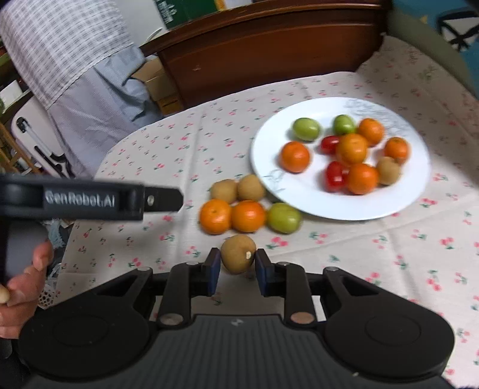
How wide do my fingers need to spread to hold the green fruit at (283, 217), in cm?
Around 3.1 centimetres across.
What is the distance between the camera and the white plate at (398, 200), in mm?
Estimated at 158 millimetres.
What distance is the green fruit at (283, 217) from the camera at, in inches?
It's roughly 7.1 inches from the lens.
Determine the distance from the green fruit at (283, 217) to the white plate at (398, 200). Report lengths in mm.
It's about 106 millimetres.
